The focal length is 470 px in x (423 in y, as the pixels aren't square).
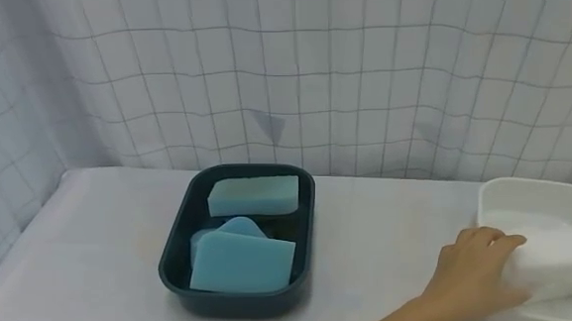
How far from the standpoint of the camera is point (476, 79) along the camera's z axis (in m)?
0.659

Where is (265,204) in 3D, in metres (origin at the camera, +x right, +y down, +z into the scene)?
(-0.023, 0.057, 0.551)

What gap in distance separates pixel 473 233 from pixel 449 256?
3.9cm

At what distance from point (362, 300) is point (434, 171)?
0.338 m

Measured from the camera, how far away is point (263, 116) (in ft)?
2.375

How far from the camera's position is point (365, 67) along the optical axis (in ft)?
2.207

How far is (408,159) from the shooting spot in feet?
2.554

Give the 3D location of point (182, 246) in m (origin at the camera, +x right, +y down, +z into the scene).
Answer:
(-0.116, 0.106, 0.532)

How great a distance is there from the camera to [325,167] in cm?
77.7

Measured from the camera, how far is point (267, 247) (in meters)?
0.506

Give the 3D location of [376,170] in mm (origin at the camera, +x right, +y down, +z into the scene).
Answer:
(148, 18, 777)

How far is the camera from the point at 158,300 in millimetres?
549

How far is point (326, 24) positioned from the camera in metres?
0.641

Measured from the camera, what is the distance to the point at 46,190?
0.706 m
